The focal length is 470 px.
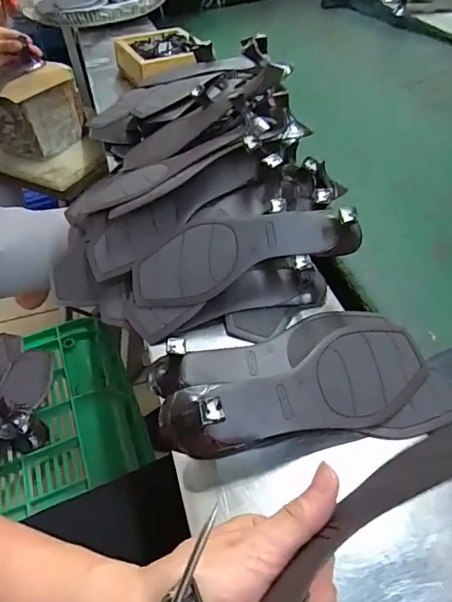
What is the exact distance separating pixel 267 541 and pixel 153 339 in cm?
26.0

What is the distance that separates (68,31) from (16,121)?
641 millimetres

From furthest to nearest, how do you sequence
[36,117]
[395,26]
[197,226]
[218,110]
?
[395,26], [36,117], [218,110], [197,226]

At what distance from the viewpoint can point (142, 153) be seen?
593mm

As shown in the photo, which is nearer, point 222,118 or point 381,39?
point 222,118

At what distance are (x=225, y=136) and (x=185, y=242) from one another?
0.126 meters

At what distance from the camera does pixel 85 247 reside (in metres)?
0.514

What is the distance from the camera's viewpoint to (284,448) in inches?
14.98

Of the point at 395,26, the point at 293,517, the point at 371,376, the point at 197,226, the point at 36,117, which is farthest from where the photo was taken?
the point at 395,26

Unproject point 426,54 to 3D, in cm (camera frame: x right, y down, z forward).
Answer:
(40.5, -49.9, 93.9)

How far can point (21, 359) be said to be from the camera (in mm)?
718

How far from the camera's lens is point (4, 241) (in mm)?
724

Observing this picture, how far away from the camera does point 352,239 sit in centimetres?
46.2

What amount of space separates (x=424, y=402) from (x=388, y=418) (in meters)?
0.038

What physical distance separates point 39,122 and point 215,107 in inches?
23.12

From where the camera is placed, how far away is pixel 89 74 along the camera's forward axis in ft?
3.477

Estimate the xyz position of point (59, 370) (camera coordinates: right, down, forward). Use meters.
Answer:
(-0.252, 0.105, 0.709)

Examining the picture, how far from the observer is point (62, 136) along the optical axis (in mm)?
1012

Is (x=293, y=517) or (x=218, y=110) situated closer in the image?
(x=293, y=517)

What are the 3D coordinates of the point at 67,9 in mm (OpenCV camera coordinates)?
(-377, -693, 1091)

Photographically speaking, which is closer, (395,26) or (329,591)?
(329,591)

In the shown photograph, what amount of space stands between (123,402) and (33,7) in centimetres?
99.1

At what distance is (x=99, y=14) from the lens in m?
1.095
